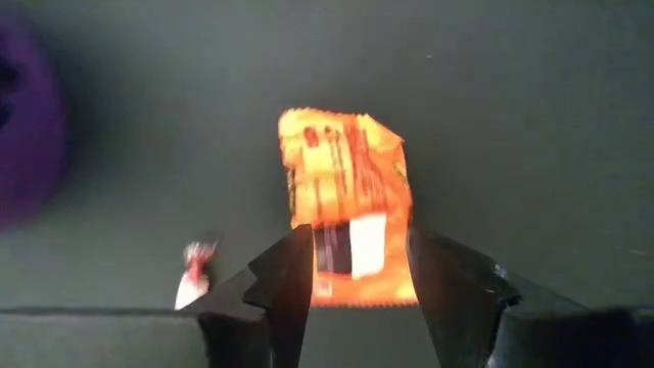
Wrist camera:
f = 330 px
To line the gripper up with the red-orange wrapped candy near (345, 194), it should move 4mm left and 9mm up.
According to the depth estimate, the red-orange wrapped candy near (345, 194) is 130mm from the camera.
